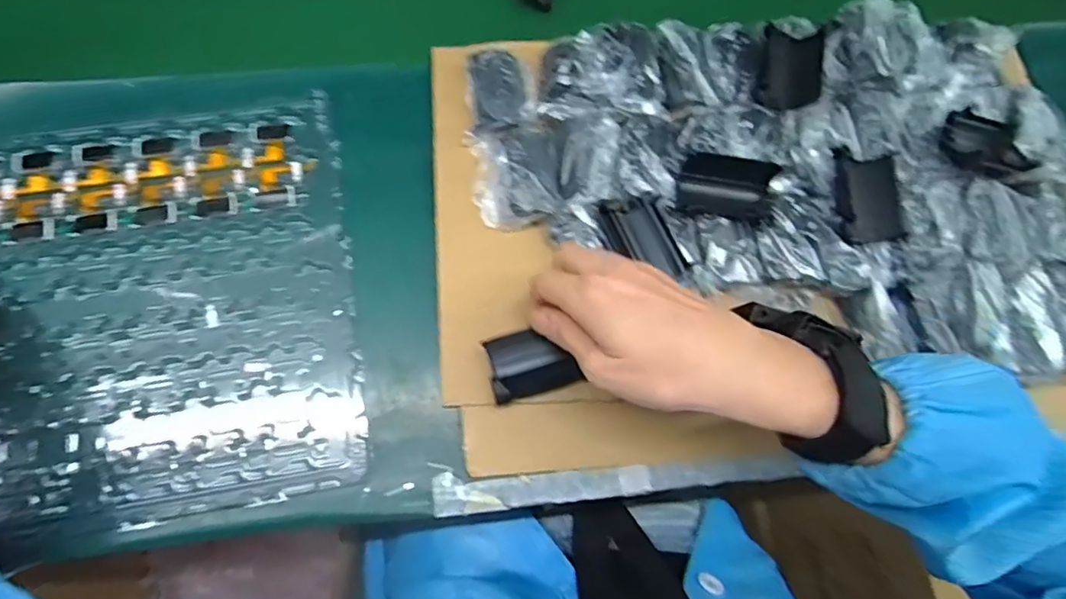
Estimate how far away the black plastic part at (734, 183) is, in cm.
42.6
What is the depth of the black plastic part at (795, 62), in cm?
45.4
